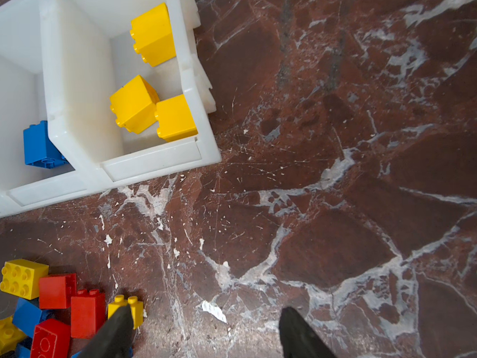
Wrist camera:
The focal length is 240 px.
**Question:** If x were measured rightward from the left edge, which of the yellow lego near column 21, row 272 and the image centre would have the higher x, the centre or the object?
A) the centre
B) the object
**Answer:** A) the centre

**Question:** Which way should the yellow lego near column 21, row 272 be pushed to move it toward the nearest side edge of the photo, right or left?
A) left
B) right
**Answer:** A) left

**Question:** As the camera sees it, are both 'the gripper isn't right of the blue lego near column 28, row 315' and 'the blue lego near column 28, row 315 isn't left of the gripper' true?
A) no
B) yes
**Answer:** A) no

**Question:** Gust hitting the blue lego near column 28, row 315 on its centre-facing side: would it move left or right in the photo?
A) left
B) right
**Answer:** A) left

